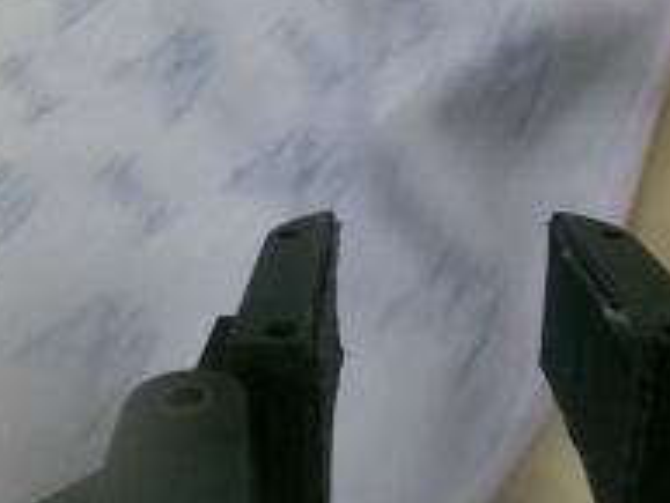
Which is farther away in this picture, the point at (x=5, y=195) or the point at (x=192, y=456)?
A) the point at (x=192, y=456)
B) the point at (x=5, y=195)
B) the point at (x=5, y=195)
Depth estimate for the cloth at (x=74, y=74), please.
A) 215 mm
B) 913 mm
C) 443 mm
A) 215 mm
Find the depth of the point at (x=116, y=261).
A) 183 mm
B) 95 mm
C) 349 mm
D) 50 mm
A) 183 mm
how far behind the point at (x=595, y=456), depth-wise, is the point at (x=439, y=421)?
A) 20 mm
B) 37 mm
C) 11 mm
D) 70 mm
D) 70 mm
Measure the point at (x=15, y=234) to the cloth at (x=74, y=74), straight line.
A) 219 mm
B) 107 mm
C) 52 mm
D) 25 mm
C) 52 mm
